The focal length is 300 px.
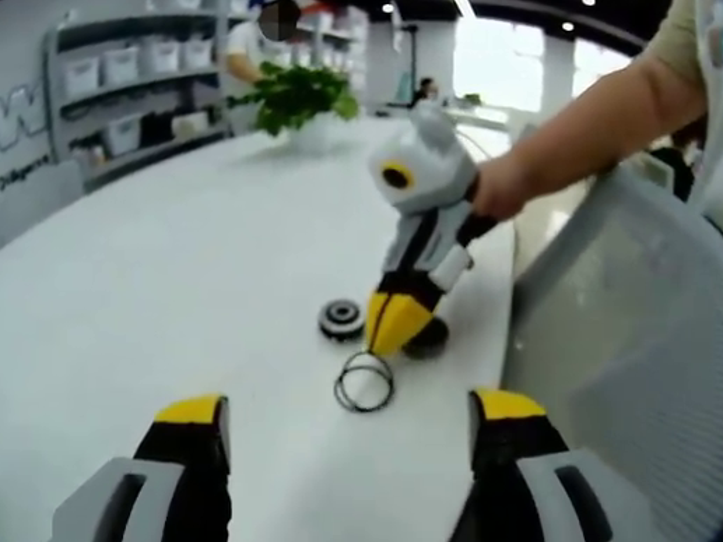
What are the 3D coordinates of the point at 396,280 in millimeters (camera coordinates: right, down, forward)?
(28, 7, 238)

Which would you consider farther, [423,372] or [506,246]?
[506,246]

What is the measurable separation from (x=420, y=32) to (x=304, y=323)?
18.149ft

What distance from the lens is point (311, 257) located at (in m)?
0.369

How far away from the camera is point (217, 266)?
13.88 inches

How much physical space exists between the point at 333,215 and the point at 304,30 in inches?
131.51

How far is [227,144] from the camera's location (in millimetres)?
1096

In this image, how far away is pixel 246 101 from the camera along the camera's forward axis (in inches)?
27.92

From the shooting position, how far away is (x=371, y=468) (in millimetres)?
165

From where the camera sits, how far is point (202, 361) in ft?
0.756

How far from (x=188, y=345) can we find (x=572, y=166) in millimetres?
408

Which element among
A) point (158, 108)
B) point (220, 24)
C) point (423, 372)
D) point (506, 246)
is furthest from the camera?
point (158, 108)

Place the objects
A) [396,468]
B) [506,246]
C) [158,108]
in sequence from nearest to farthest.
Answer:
[396,468] → [506,246] → [158,108]

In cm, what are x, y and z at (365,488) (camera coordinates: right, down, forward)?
(0.5, 13.9, 15.3)

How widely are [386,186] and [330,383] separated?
166 millimetres

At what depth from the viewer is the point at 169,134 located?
171.0 cm

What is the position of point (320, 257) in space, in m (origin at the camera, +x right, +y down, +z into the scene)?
(-0.051, -0.017, 0.369)

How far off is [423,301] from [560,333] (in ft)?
0.534

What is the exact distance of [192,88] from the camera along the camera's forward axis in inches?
77.73

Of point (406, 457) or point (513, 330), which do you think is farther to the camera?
point (513, 330)

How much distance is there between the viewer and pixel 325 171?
26.95 inches

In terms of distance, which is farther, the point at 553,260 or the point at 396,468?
the point at 553,260

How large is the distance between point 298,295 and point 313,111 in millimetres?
640
